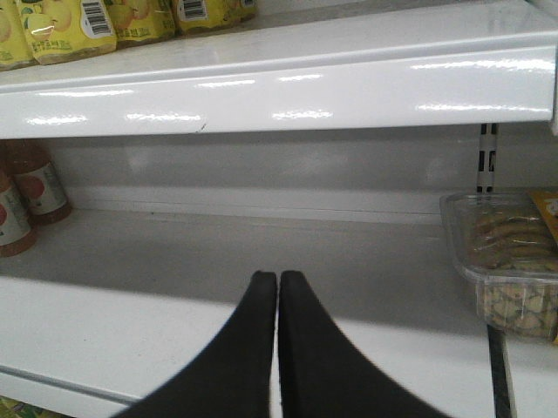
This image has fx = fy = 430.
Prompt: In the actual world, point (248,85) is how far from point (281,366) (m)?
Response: 0.150 metres

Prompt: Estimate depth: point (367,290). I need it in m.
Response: 0.499 metres

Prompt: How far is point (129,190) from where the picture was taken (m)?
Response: 0.788 metres

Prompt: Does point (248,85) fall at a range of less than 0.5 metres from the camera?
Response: yes

